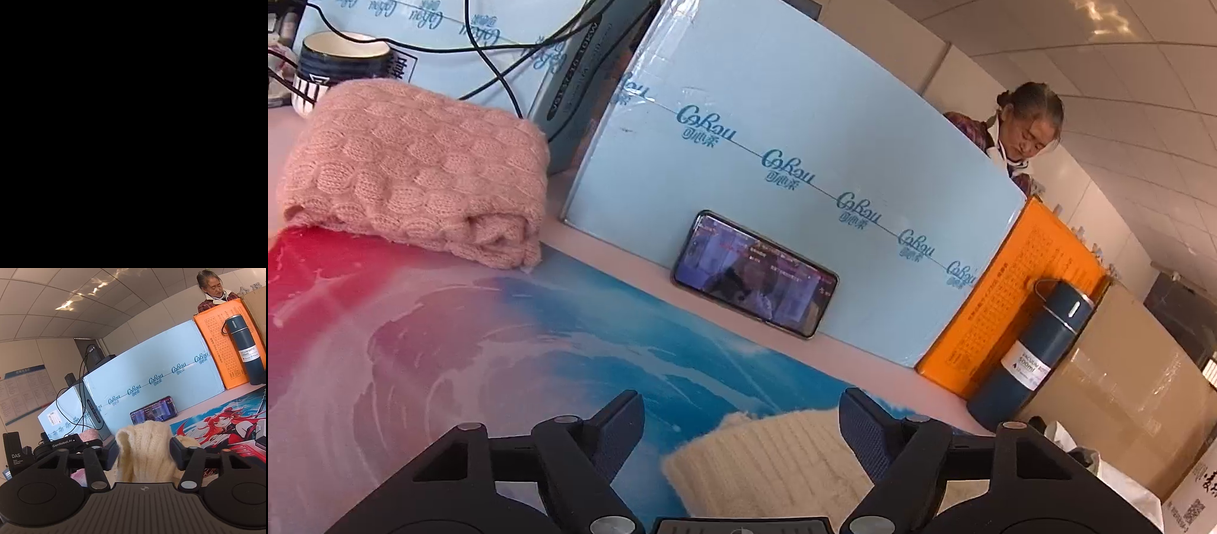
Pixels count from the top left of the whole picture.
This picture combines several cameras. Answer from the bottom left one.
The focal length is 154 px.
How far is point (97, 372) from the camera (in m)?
0.555
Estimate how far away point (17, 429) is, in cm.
163.7
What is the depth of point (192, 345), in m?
0.473
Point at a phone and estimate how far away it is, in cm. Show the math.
Pixel: (154, 410)
Opposite edges: (132, 423), (174, 404)
Apparent span = sqrt((174 - 132)^2 + (423 - 404)^2) = 46 px
Real span ≈ 16.5 cm
Depth = focal length * real span / apparent span = 154 * 16.5 / 46 = 55.2 cm
